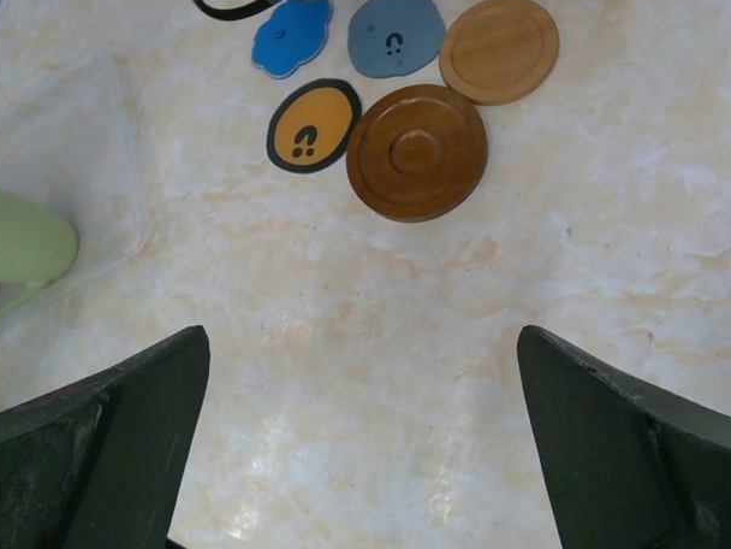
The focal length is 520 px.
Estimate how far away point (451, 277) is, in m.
0.373
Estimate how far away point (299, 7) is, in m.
0.478
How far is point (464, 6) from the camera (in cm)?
42.1
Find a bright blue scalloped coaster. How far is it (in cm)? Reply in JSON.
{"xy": [289, 42], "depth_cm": 47.2}
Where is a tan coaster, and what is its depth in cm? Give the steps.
Location: (501, 42)
Edge pixels: (468, 97), (531, 2)
Apparent size = sqrt((531 - 468)^2 + (97 - 2)^2) = 114 px
Actual size: about 8.9 cm
Distance from the camera = focal length * actual size / apparent size = 520 * 8.9 / 114 = 40.6 cm
